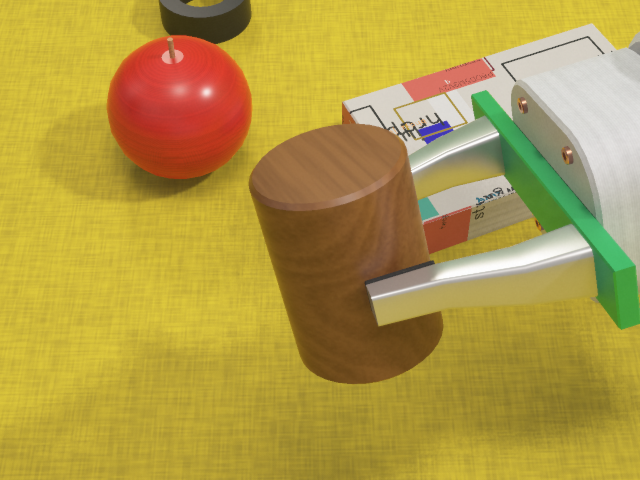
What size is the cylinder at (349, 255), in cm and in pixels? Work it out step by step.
True size ≈ 7.4 cm
Opposite edges: (318, 129), (380, 380)
Size in pixels = √((380 - 318)² + (380 - 129)²) = 259 px
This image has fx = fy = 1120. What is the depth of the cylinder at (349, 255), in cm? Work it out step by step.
Depth = focal length · true size / size in pixels = 1120 · 7.4 / 259 = 32.0 cm
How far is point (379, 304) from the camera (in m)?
0.29
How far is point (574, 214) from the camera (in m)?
0.30
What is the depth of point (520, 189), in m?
0.34
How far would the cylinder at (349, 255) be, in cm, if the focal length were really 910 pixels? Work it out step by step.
Depth = focal length · true size / size in pixels = 910 · 7.4 / 259 = 26.0 cm
